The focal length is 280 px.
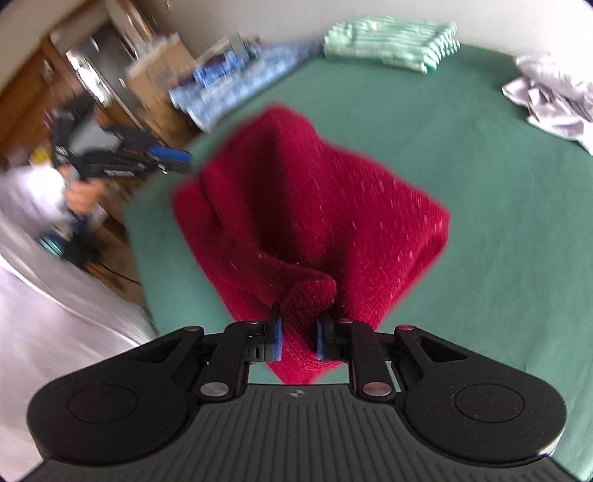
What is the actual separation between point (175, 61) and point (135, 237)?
47.88 inches

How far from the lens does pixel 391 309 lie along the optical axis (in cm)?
21.5

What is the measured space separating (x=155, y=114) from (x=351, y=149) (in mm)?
1332

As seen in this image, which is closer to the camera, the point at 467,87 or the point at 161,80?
the point at 467,87

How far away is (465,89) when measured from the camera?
13.22 inches

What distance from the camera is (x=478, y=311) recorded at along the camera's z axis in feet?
0.60

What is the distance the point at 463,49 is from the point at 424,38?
0.11m

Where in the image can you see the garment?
(334, 208)

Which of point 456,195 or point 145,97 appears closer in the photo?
point 456,195

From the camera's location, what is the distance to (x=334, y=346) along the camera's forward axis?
0.10m

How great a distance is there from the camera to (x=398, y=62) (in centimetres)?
41.6

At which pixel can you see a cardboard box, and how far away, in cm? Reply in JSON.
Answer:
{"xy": [159, 74], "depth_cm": 110.1}

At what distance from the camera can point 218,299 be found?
287mm

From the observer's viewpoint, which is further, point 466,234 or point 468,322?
point 466,234

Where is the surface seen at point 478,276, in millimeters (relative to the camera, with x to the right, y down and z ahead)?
(154, 25, 198)

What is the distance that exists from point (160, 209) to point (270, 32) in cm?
92.3

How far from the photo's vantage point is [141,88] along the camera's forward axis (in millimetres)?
1087

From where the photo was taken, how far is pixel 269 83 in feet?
2.17

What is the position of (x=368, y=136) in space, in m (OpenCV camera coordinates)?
(0.096, -0.149, 0.346)
